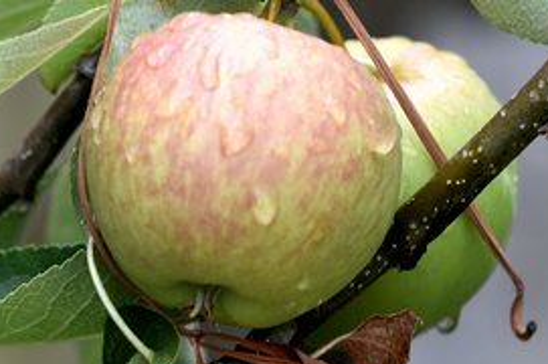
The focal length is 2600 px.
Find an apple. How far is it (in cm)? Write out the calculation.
Location: (241, 166)
Edges: (100, 94), (383, 239)
Apparent size = √((383 − 100)² + (239 − 94)²) = 318 px
Actual size ≈ 6.8 cm
Depth = focal length × actual size / apparent size = 2600 × 6.8 / 318 = 55.6 cm
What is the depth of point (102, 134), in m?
0.568
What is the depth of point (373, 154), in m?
0.563
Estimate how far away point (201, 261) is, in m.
0.557
